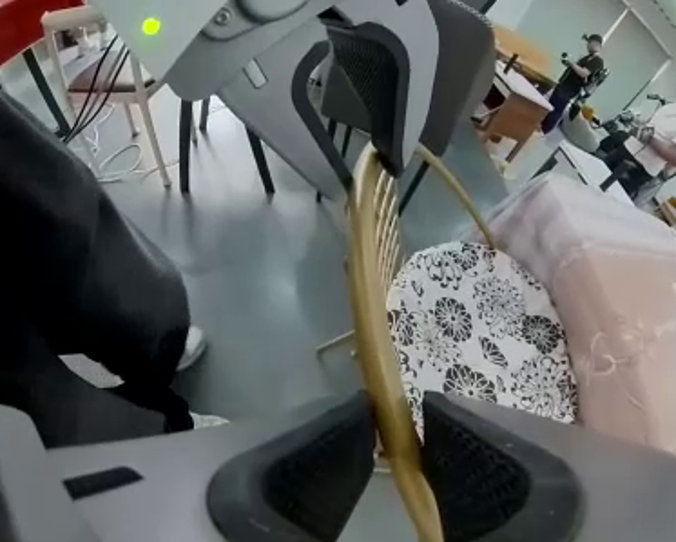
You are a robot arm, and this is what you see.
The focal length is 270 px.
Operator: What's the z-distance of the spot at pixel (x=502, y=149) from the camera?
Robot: 184.6cm
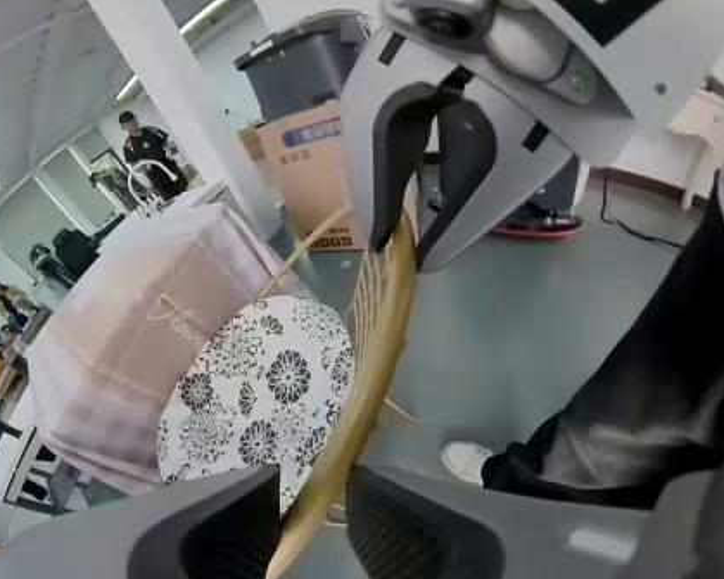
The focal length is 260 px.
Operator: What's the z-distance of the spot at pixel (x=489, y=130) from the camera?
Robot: 10.4cm
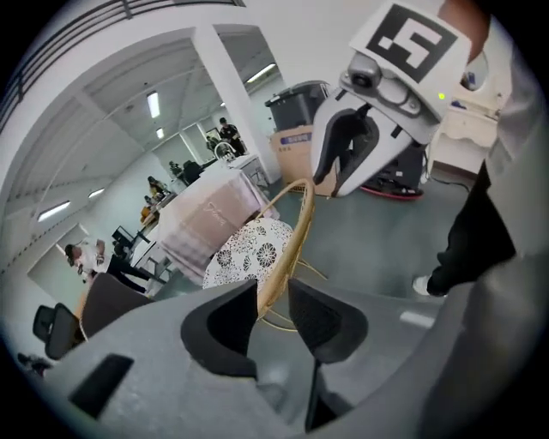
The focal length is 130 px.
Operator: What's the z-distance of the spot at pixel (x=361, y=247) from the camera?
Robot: 76.4cm
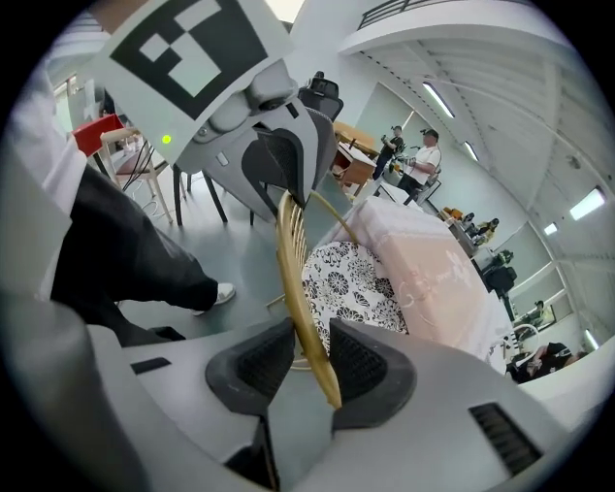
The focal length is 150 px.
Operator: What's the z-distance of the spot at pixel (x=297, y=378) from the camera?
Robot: 57.5cm
